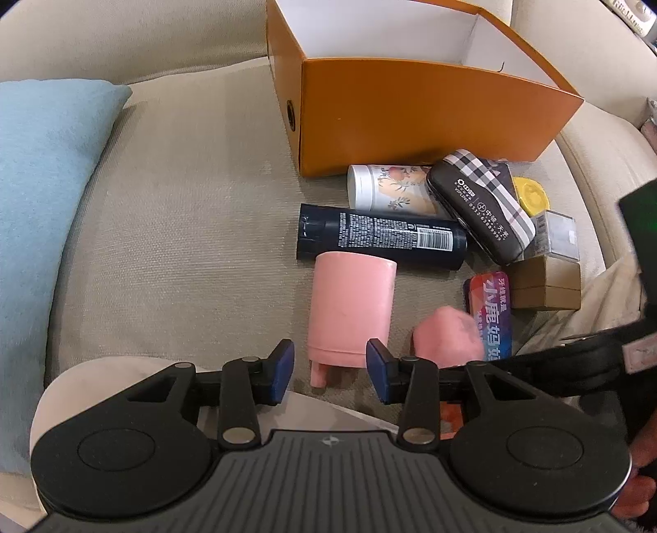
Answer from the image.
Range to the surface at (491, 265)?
about 0.248 m
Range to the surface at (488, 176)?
about 0.224 m
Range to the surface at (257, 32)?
about 0.308 m
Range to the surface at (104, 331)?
about 0.209 m
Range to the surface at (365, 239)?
about 0.214 m
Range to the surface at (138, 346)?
about 0.210 m
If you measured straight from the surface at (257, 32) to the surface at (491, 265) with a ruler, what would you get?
about 0.420 m
